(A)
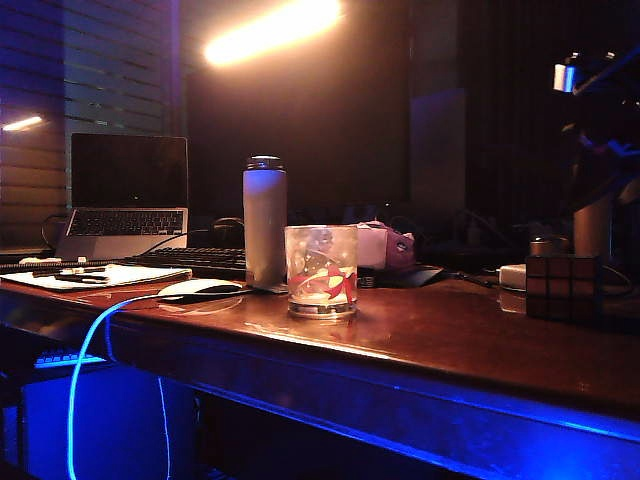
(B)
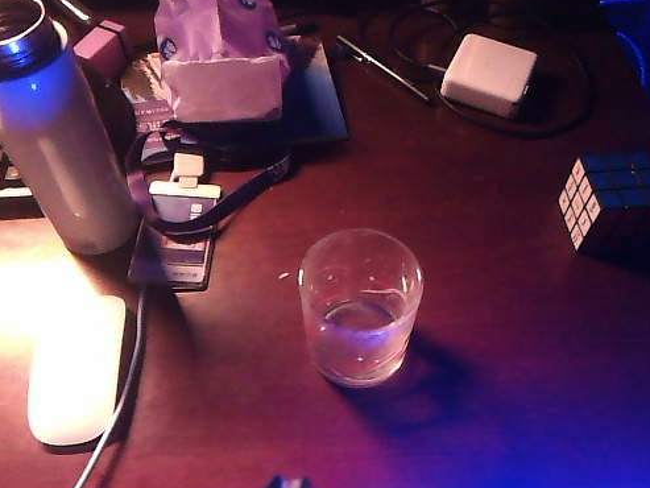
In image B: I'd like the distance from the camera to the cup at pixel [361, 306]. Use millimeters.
458 millimetres.
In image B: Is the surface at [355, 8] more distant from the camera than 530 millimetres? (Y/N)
Y.
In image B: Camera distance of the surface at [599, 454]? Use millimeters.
402 millimetres.
